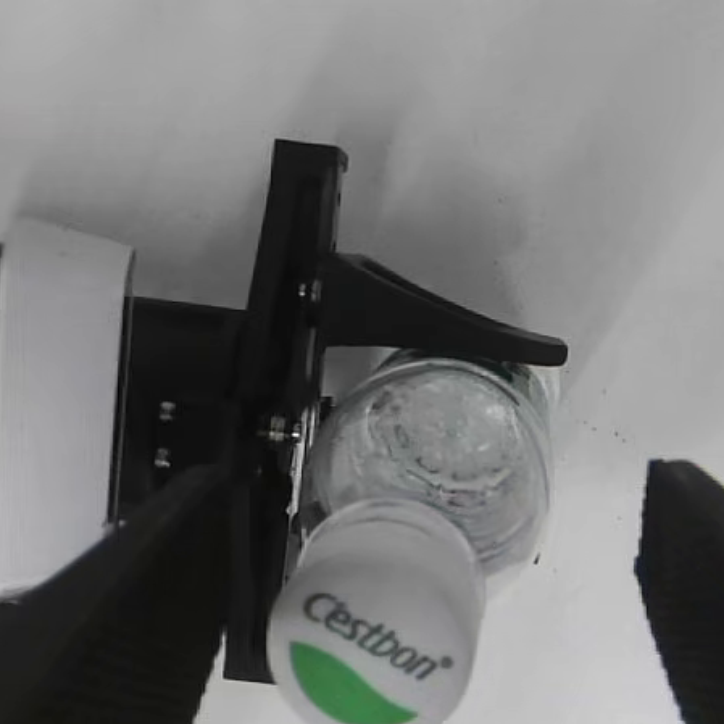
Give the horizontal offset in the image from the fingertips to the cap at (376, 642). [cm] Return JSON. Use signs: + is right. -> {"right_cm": -0.9}
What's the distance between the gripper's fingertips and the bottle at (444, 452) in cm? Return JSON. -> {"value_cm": 6.5}
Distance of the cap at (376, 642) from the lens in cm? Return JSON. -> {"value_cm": 11.9}
